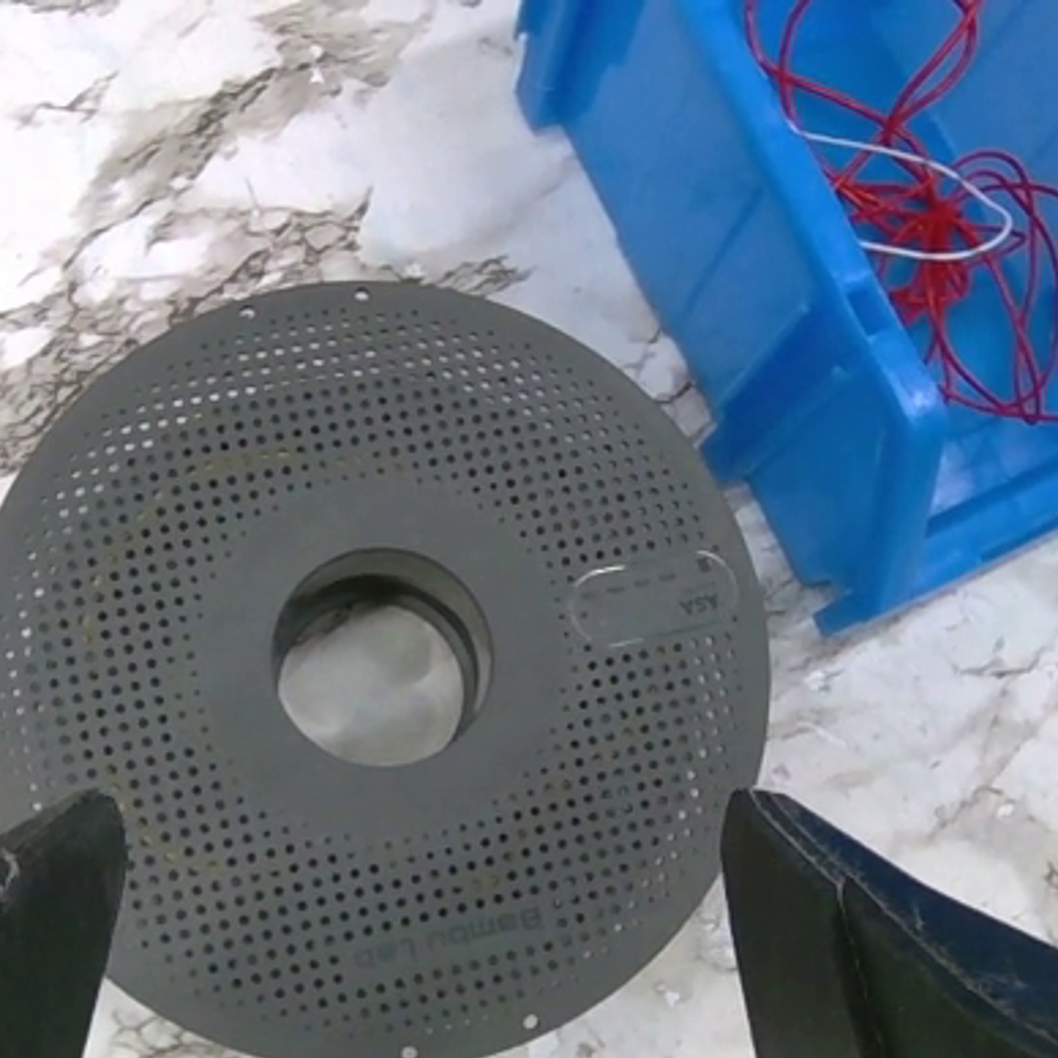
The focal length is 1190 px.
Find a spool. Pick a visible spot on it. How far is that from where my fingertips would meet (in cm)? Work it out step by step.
Where the fingertips would meet: at (427, 818), depth: about 14.9 cm
Spool: at (140, 628), depth: about 28.8 cm
Ahead = object depth - fingertip depth = 28.8 - 14.9 = 13.9 cm
Right of the fingertips: about -7.7 cm
Down from the fingertips: about -2.9 cm
Distance = sqrt(ahead^2 + right^2 + down^2) = sqrt(13.9^2 + (-7.7)^2 + (-2.9)^2) = 16.2 cm
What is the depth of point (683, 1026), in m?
0.354
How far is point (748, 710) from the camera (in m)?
0.304
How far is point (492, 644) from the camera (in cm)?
29.8
